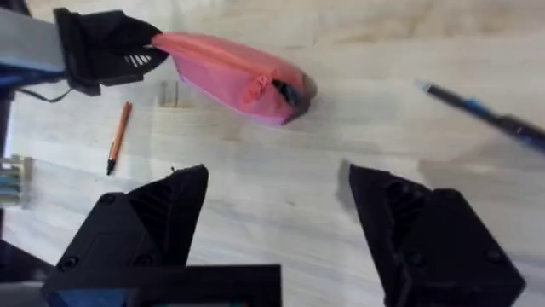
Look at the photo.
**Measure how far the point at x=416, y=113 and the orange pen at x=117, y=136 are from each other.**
51.2 cm

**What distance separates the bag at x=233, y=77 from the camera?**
36.8 cm

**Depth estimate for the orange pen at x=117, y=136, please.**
58.4 cm

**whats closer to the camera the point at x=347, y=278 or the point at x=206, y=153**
The point at x=347, y=278

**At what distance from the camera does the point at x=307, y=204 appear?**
40.2 cm

